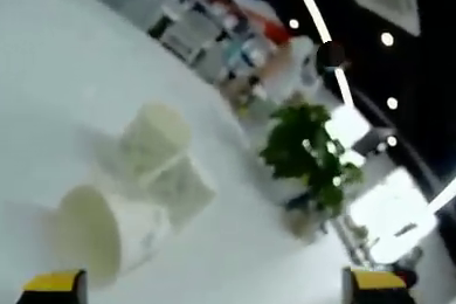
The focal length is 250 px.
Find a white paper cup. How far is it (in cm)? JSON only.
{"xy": [154, 140], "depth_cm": 25.4}
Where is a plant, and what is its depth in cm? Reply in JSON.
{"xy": [301, 150], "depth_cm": 66.0}
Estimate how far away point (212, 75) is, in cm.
239.1
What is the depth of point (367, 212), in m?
4.538
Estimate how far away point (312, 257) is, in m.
0.739
